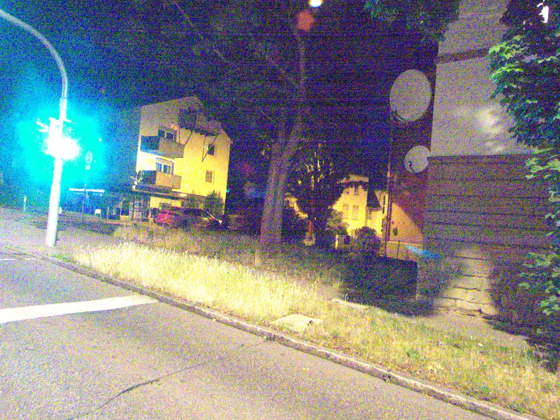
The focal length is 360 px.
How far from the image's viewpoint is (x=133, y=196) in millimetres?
31559

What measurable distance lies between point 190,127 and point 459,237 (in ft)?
96.3

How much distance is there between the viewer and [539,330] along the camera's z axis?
5.98 meters

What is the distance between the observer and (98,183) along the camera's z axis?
32699 mm

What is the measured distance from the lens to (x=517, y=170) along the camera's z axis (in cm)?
637

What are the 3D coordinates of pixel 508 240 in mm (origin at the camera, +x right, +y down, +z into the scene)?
(4155, 535, 6354)

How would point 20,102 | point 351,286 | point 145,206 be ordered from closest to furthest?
point 351,286 < point 20,102 < point 145,206

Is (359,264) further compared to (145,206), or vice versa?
(145,206)

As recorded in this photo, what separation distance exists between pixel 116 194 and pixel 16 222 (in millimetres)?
17607

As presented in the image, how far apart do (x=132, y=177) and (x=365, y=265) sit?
2248 centimetres

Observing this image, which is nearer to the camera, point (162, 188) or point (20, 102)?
point (20, 102)

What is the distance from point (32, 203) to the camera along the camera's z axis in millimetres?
25605

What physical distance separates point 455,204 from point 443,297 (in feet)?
5.78

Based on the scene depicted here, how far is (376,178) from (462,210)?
4103 cm

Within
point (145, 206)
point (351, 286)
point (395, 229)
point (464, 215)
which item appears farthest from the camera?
point (145, 206)

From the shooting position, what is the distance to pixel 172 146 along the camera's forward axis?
1227 inches

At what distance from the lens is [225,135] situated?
3831 cm

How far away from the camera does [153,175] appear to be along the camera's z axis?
2989 centimetres

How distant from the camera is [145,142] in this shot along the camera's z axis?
3043 centimetres

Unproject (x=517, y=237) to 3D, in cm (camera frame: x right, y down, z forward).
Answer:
(428, 48, 628)

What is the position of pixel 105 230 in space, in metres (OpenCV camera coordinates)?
(-6.93, 0.80, 14.63)

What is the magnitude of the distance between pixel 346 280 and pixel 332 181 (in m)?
13.0
